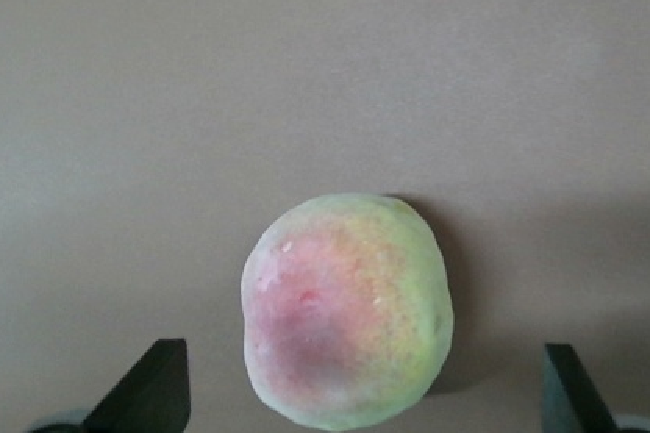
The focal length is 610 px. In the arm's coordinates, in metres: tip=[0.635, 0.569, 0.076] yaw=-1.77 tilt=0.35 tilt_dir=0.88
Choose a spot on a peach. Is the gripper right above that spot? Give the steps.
Peach: at (349, 318)
Where the gripper would land: (390, 340)
Error right in the image ≈ -0.012 m
Error up in the image ≈ 0.007 m
Image right, in the arm's axes = (cos(yaw), sin(yaw)) = (cos(-1.77), sin(-1.77)) = (-0.198, -0.980)
Image up, in the arm's axes = (-sin(yaw), cos(yaw)) = (0.980, -0.198)
Move = error right × image right + error up × image up = -0.012 × (-0.198, -0.980) + 0.007 × (0.980, -0.198) = (0.009, 0.010) m
Goal = tip + move = (0.635, 0.569) + (0.009, 0.010) = (0.644, 0.579) m
Distance to move = √(0.009² + 0.010²) = 0.013 m
Lined up (within 0.02 m)? 0.013 < 0.02, so yes
